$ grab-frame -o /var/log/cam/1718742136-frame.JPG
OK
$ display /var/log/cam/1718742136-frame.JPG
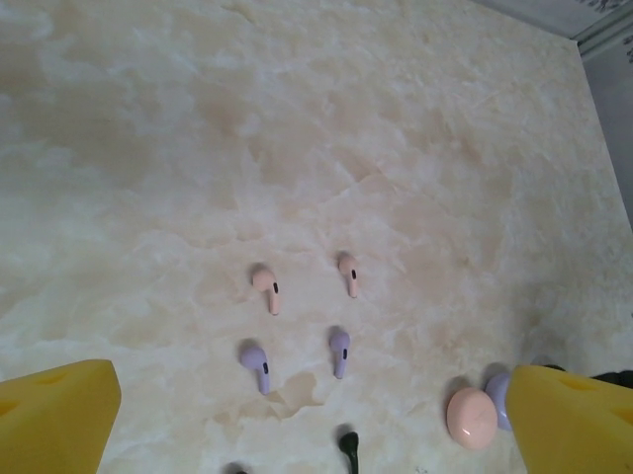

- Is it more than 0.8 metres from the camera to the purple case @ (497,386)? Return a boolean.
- False
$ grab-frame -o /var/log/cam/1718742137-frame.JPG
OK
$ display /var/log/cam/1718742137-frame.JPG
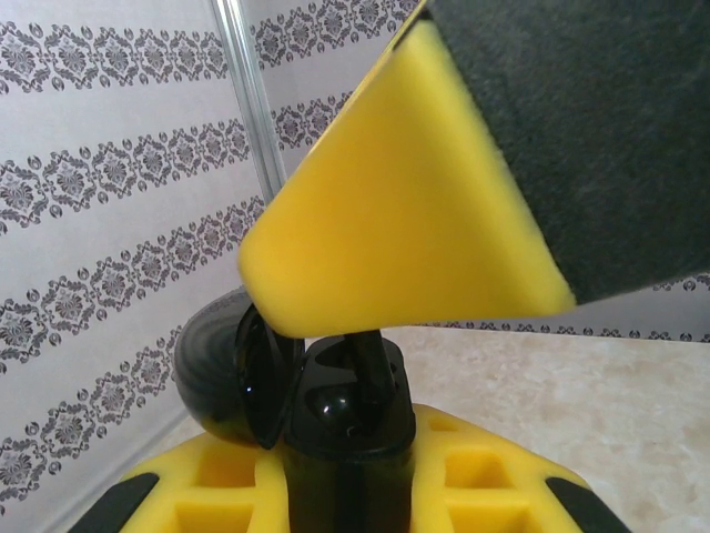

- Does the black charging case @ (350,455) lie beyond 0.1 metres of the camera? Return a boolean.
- False
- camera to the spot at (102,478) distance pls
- About 0.533 metres.
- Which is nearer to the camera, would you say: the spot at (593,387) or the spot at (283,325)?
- The spot at (283,325).
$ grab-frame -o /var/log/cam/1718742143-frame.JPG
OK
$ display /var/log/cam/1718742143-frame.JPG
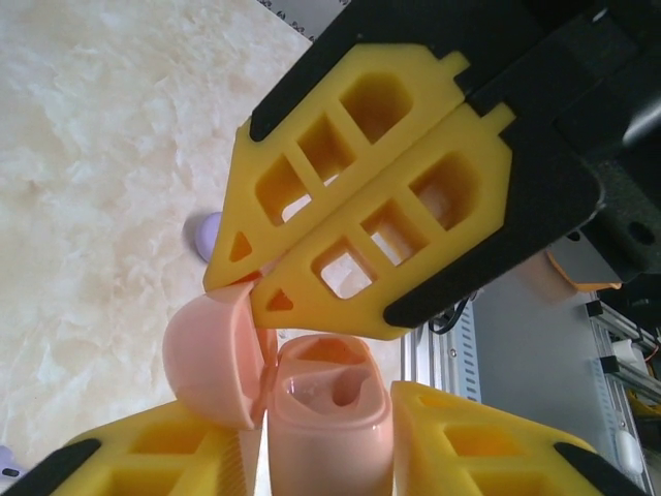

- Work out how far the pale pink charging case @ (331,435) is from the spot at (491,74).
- About 0.061 metres.
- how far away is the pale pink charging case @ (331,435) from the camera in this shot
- About 0.060 metres.
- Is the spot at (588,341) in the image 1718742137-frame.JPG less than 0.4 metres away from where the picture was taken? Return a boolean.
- False
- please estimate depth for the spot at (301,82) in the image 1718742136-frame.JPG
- About 0.340 metres.
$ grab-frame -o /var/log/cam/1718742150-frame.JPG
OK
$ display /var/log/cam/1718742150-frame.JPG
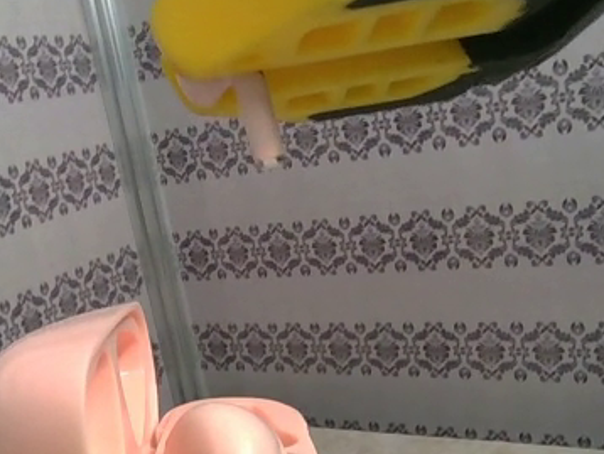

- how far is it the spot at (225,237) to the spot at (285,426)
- About 0.779 metres.
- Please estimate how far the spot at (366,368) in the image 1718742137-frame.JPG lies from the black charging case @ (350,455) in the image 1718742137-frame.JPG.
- About 0.016 metres.
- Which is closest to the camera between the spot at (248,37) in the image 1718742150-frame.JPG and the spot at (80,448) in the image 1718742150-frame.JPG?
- The spot at (80,448) in the image 1718742150-frame.JPG.
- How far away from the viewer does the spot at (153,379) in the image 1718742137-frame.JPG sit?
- About 0.602 metres.
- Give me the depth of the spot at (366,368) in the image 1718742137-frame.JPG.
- About 0.070 metres.
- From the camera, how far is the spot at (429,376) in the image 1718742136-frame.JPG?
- About 0.334 metres.
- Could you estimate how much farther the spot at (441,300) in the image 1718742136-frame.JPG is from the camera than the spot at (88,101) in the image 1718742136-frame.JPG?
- About 0.109 metres.
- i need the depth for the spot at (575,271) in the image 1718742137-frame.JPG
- About 0.047 metres.
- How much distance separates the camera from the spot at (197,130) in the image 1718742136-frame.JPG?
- About 0.284 metres.
